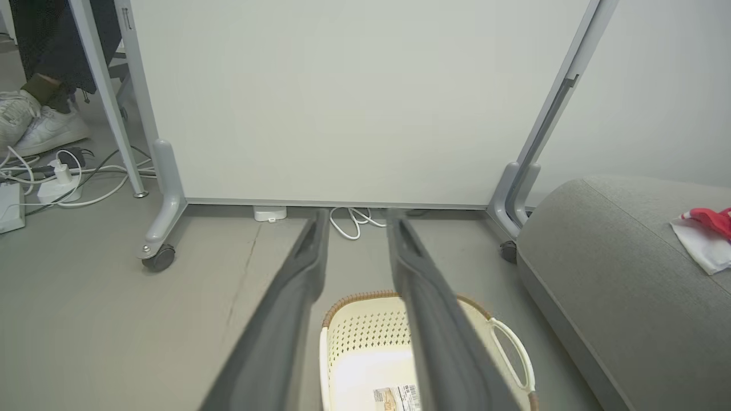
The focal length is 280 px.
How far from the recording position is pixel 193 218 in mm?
785

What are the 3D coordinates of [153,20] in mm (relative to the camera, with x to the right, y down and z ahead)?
(-408, -339, 512)

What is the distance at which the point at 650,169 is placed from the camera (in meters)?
0.92

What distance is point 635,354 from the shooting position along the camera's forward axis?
39.6 cm

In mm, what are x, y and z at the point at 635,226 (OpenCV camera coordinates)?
(449, 49, 446)

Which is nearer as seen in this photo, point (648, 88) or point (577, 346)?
point (577, 346)

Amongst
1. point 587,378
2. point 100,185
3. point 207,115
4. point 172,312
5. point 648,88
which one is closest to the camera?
point 587,378

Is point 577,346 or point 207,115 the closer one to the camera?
point 577,346

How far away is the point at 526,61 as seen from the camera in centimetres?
66.6

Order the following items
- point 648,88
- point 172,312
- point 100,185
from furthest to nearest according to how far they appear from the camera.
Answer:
point 100,185 > point 648,88 > point 172,312

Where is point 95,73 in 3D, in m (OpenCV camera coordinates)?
(-0.666, -0.305, 0.649)

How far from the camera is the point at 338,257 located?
0.74 m

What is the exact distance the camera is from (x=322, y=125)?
2.234ft

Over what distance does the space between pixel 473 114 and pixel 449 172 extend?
0.18 meters

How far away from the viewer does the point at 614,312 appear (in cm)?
43.7

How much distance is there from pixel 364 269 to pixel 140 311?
1.599 feet

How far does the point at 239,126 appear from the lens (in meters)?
0.65

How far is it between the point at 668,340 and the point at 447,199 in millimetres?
577

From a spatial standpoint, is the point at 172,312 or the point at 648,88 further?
the point at 648,88

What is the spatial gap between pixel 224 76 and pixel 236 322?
0.52 metres

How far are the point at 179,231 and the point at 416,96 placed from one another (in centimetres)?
71.3

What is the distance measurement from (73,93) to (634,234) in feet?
5.87

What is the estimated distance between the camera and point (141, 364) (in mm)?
466
